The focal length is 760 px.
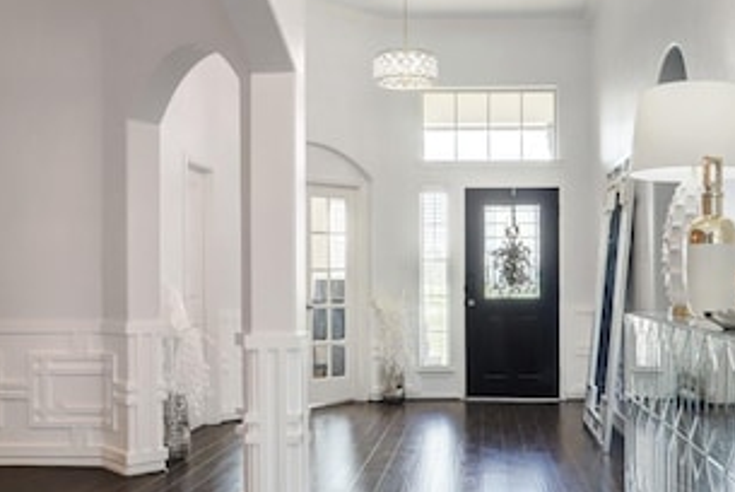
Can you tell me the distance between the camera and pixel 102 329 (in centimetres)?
494

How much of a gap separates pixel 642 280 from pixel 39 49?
413 centimetres

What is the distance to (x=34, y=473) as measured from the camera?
475 cm

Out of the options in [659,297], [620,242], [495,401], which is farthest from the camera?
[495,401]

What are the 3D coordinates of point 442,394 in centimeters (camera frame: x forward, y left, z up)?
(732, -74, -145)

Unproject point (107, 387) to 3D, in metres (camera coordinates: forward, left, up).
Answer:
(4.93, 1.61, -0.89)

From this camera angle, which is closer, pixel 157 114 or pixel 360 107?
pixel 157 114

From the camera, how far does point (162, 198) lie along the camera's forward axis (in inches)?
209

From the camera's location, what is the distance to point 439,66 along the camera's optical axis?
7.52 m

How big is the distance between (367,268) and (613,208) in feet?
8.53

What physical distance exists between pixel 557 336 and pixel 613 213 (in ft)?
5.92

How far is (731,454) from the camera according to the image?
5.57 ft

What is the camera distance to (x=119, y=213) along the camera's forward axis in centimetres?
482

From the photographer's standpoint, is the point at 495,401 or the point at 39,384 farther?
the point at 495,401

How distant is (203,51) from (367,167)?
120 inches

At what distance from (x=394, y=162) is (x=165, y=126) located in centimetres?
262

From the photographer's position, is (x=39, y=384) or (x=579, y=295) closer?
(x=39, y=384)

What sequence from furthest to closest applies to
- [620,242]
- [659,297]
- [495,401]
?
[495,401] → [620,242] → [659,297]

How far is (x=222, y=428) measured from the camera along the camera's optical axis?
597 centimetres

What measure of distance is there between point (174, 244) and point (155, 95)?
1.19 meters

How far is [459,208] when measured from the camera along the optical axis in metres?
7.40

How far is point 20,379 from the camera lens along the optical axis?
16.4 ft

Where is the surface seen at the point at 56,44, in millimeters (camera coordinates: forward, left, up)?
(5045, 1917, 1246)
